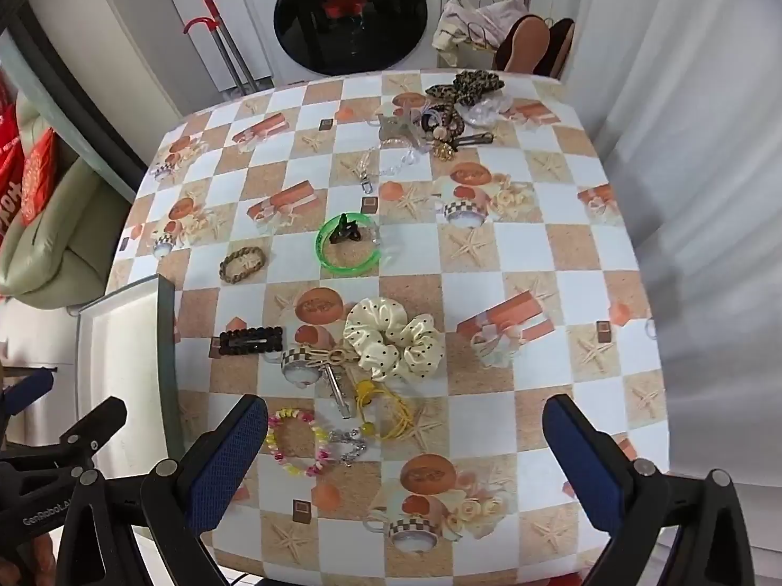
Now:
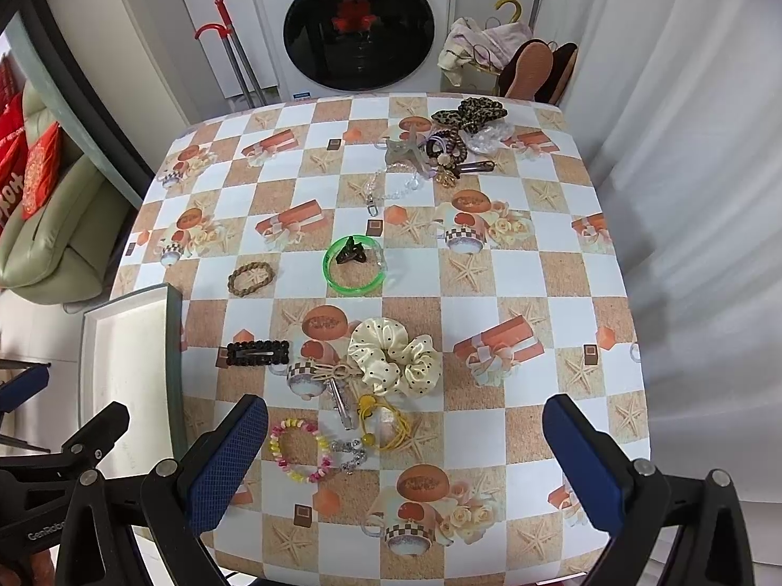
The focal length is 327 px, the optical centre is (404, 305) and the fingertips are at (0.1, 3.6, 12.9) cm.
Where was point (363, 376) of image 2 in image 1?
[360, 360]
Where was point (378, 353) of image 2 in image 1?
[375, 335]
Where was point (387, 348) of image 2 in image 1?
[385, 329]
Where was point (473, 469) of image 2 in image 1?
[481, 458]
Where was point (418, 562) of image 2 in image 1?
[425, 559]
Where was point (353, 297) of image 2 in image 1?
[349, 278]
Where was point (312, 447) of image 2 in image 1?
[309, 439]
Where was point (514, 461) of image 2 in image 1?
[525, 448]
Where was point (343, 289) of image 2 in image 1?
[337, 270]
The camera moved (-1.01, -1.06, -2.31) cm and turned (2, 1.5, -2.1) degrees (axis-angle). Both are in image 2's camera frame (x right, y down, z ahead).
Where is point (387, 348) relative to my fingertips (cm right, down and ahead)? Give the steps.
Same point in image 1: (385, 329)
Lens distortion: small
With the camera's turn undone = (385, 329) rotated by (-2, -1.5, 2.1) degrees = (375, 340)
Disparity in x = 375 − 387 = -12 px
Pixels from centre = 375 − 404 = -29 px
Depth = (focal length × move right − pixels from centre × move ahead) ÷ disparity = (327 × (-1.01) − (-29) × (-2.31)) ÷ (-12) = (-330.27 − 66.99) ÷ (-12) = -397.26 ÷ (-12) = 33.1 cm
Right of the camera = (x − centre x) × depth ÷ focal length = (387 − 404) × 33.1 ÷ 327 = -1.7 cm
Down from the camera = (y − centre y) × depth ÷ focal length = (348 − 305) × 33.1 ÷ 327 = 4.4 cm
From the fingertips = (right, down, depth) − fingertips = (-1.7, 4.4, 33.1) − (0.1, 3.6, 12.9) = (-1.8, 0.8, 20.2) cm
Between the fingers? no
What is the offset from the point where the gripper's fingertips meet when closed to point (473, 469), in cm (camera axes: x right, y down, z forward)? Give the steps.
Same point in image 1: (481, 458)
Lens distortion: too large to triangulate
Estimated depth ≈ 30.2 cm
Right of the camera ≈ 7.2 cm
Down from the camera ≈ 17.0 cm
From the fingertips = (right, down, depth) − fingertips = (7.2, 17.0, 30.2) − (0.1, 3.6, 12.9) = (7.1, 13.4, 17.3) cm
Between the fingers? no
